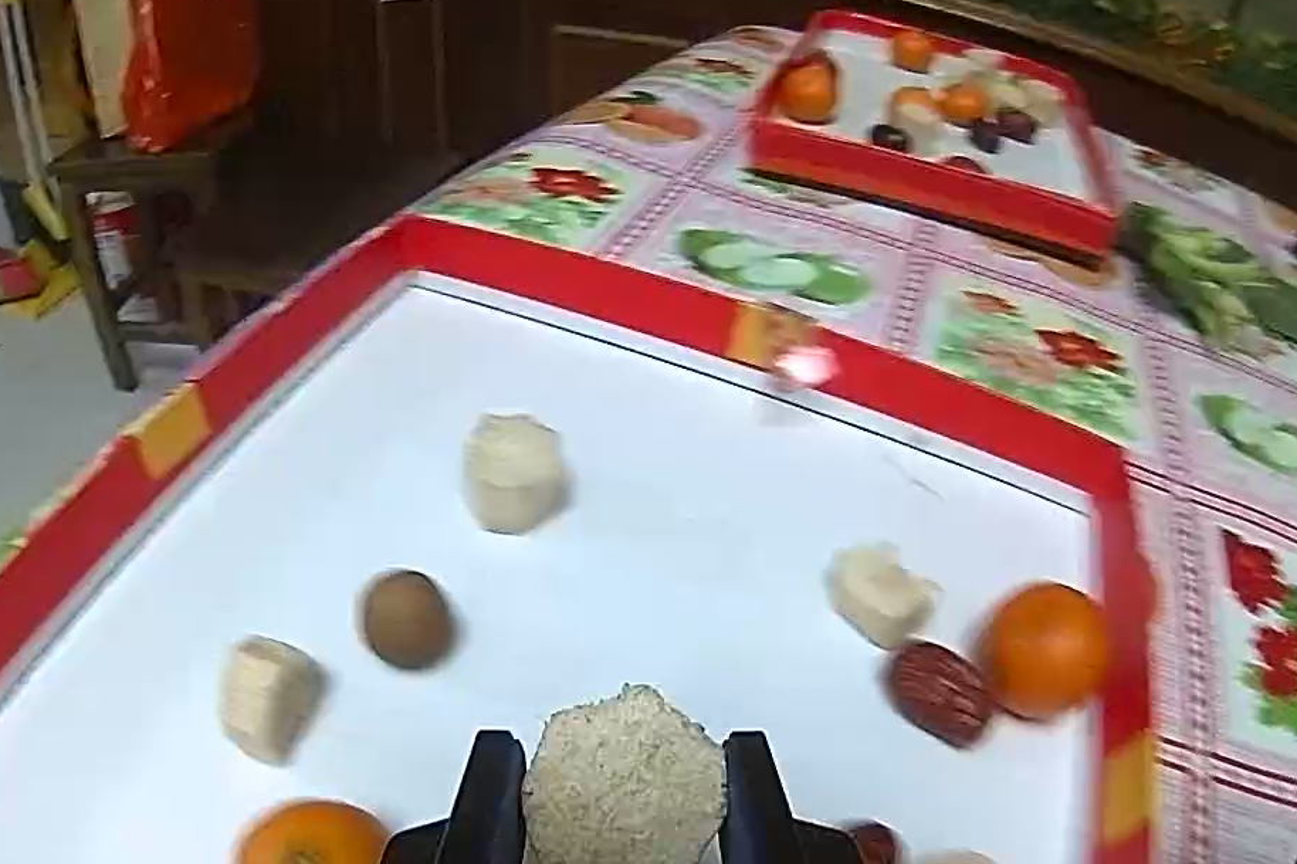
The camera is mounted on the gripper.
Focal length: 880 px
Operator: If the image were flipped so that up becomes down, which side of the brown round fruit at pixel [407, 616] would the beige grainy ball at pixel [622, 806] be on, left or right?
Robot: right
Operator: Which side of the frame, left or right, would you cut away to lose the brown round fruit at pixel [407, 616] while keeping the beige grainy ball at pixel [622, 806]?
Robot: left
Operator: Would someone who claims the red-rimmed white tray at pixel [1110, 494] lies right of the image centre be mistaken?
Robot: no
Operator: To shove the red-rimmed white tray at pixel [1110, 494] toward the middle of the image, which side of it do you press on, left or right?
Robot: right
